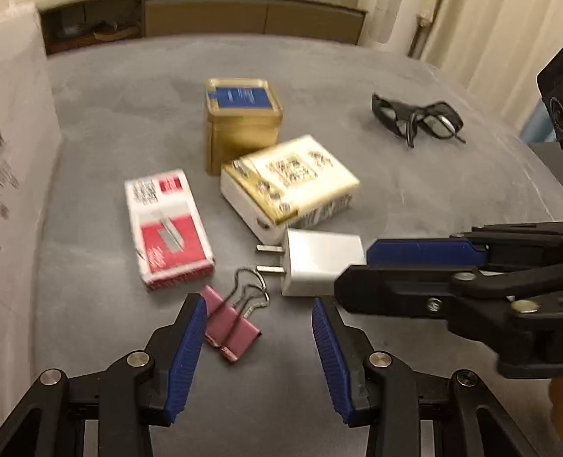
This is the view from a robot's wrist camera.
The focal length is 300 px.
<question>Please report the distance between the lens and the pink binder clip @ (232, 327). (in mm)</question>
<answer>133</answer>
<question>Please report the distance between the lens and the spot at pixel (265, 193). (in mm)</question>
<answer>161</answer>
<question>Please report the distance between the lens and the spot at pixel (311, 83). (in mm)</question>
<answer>329</answer>
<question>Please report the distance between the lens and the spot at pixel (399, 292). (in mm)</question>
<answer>92</answer>
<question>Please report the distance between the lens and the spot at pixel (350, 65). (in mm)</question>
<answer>411</answer>
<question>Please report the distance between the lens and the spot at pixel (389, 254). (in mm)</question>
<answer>141</answer>
